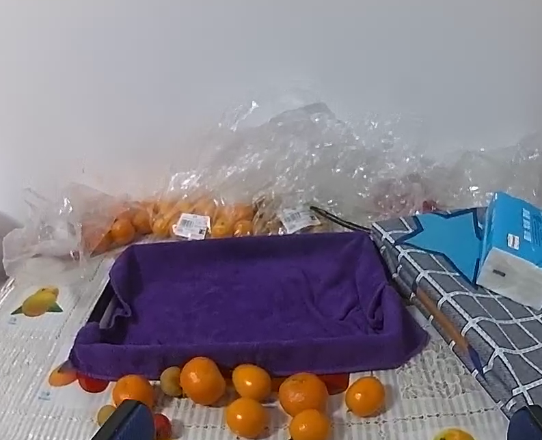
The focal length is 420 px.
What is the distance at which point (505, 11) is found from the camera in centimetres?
55.8

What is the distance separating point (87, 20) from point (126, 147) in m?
0.24

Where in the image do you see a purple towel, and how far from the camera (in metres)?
(248, 292), 0.502 metres

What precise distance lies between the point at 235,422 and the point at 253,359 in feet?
0.23

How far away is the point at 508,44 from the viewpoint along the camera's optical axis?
1.903 feet

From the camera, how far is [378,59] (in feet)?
2.04

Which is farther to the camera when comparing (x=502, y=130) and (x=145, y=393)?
(x=502, y=130)

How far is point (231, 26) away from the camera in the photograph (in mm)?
618

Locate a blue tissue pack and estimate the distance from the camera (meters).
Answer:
(518, 248), 0.405 meters

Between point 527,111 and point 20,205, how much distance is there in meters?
0.98

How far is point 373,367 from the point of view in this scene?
14.67 inches

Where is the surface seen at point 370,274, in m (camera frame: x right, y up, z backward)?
(0.113, -0.062, -0.470)

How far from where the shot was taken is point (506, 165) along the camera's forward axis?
2.094 ft

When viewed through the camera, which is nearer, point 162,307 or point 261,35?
point 162,307

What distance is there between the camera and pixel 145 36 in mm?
630

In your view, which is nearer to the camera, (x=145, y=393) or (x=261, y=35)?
(x=145, y=393)

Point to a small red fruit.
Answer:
[163,425]

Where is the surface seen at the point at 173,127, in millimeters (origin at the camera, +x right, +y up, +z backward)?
(-166, 159, -690)

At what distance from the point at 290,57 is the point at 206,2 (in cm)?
16.5

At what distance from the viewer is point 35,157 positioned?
72.5 cm
